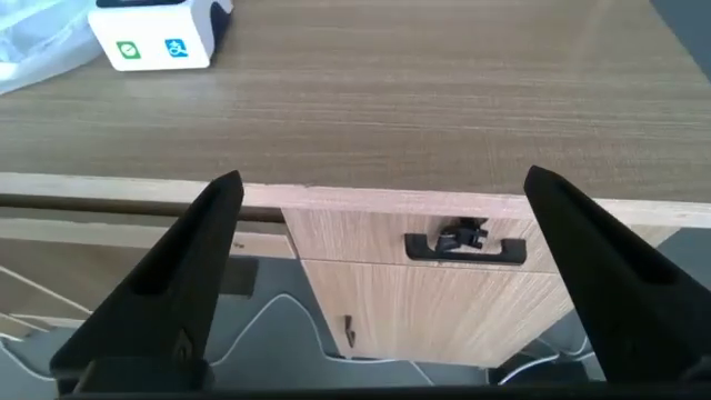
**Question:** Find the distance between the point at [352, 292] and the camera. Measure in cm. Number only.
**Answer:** 47.0

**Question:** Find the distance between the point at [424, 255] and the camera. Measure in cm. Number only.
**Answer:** 34.3

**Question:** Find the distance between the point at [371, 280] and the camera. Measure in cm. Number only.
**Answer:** 43.0

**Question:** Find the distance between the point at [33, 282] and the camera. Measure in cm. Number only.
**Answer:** 66.1

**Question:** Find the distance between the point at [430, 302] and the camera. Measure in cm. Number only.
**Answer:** 48.3

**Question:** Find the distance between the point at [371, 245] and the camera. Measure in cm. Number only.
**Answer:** 35.8

